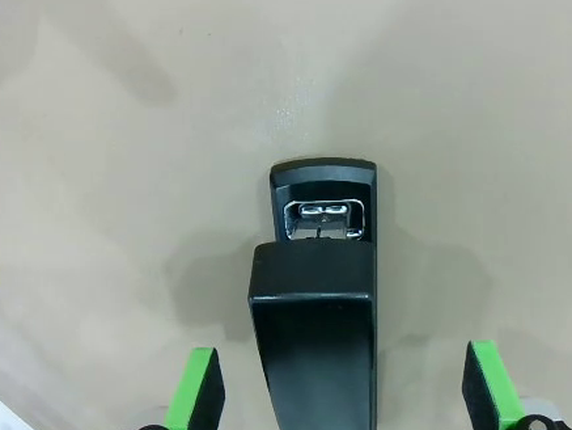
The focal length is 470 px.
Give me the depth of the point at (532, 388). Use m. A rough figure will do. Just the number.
0.17
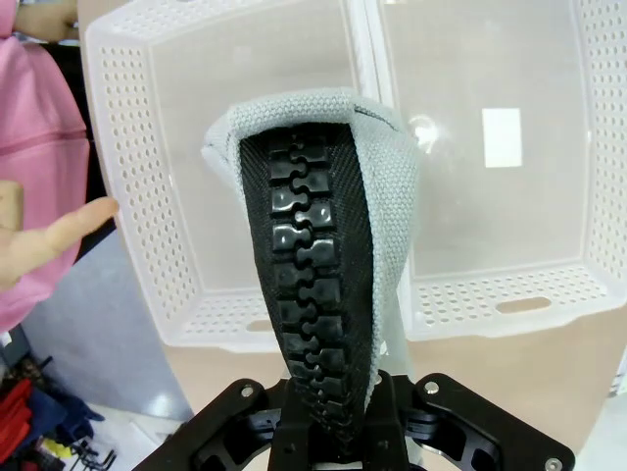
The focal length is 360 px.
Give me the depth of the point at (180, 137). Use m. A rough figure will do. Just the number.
0.30
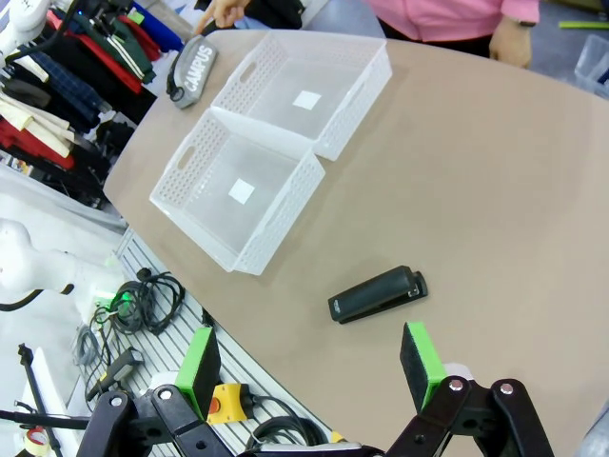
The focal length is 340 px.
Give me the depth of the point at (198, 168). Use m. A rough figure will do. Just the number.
0.67
